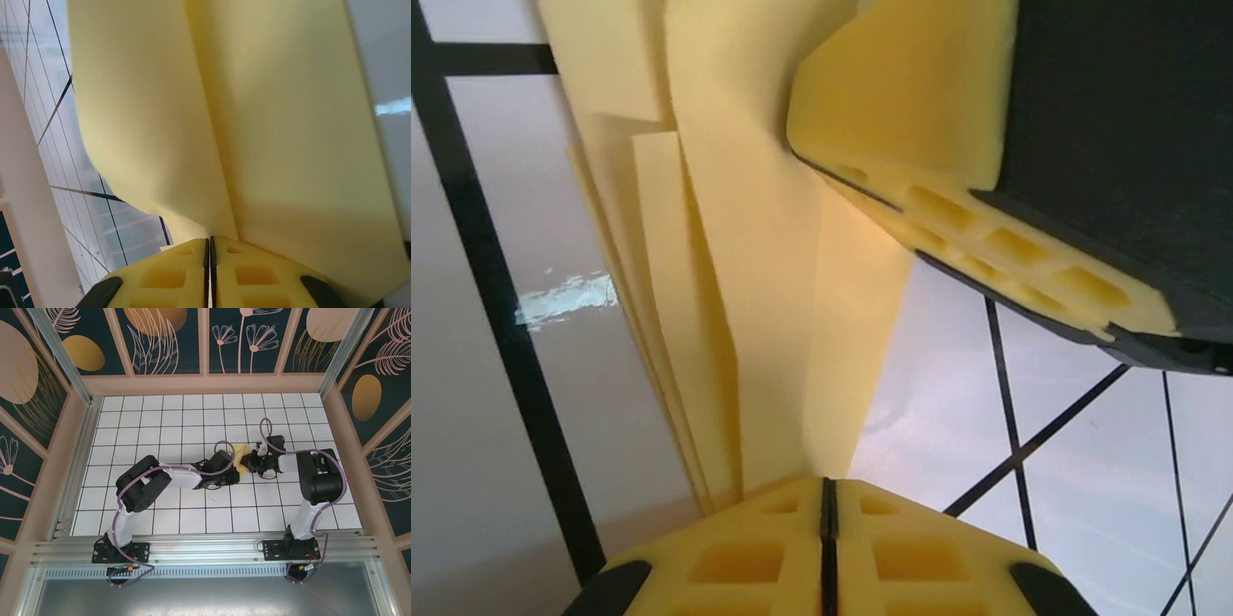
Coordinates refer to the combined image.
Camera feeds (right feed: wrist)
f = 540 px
[request] Measure the point at x=609, y=573 to the point at x=886, y=542, straight line. Give it in centimeters. Number only.
[reply] 3.4
[request] Camera distance of the point at x=886, y=542? Give it in centimeters. Number only.
[reply] 7.0
[request] Pick the nearer of the point at x=1023, y=327 and the point at x=493, y=512.
[reply] point at x=493, y=512
[request] What's the depth of the paper at x=756, y=250 in this frame? Give it in centimeters. Number only.
[reply] 9.0
[request] What is the depth value of the point at x=412, y=200? Give it in centimeters. Number only.
[reply] 6.2
